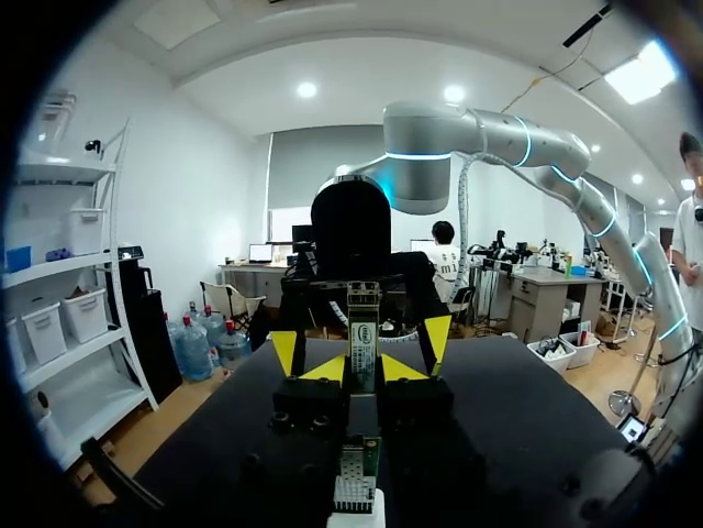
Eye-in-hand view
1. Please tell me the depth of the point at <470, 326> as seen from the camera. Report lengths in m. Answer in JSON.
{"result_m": 2.41}
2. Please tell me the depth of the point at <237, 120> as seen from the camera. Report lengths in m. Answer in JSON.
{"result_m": 2.15}
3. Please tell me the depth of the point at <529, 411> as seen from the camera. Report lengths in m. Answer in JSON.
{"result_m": 0.25}
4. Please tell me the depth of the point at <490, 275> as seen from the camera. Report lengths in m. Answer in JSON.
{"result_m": 2.18}
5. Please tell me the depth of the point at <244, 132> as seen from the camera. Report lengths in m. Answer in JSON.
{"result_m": 2.50}
